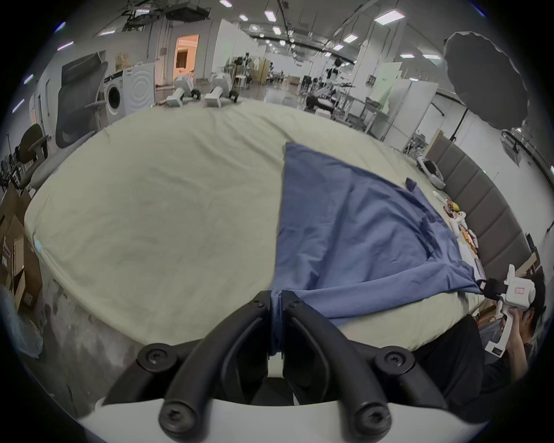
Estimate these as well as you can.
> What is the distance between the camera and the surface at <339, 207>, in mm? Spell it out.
two hundred ninety-four millimetres
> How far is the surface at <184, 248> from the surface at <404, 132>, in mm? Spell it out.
three thousand five hundred fifty millimetres
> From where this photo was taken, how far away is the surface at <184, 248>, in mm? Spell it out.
one hundred eighty-three millimetres
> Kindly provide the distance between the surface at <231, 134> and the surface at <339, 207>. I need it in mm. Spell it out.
three hundred forty-seven millimetres
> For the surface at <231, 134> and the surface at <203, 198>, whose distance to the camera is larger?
the surface at <231, 134>
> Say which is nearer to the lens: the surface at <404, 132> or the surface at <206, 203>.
the surface at <206, 203>
